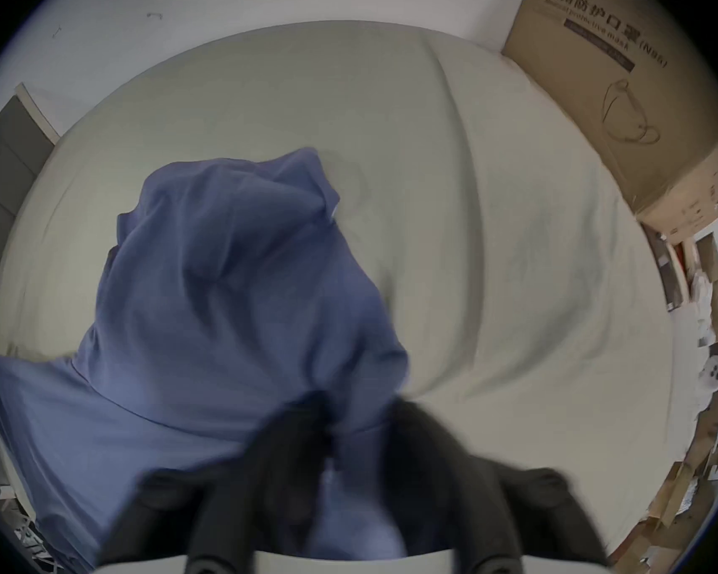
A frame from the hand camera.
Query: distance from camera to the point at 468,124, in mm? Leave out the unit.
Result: 177
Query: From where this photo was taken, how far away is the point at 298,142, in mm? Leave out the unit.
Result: 148
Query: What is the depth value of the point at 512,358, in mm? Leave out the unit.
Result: 113
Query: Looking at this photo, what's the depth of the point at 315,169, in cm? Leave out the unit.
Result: 13
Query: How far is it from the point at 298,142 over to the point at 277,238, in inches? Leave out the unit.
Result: 3
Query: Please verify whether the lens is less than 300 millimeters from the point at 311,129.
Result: Yes.
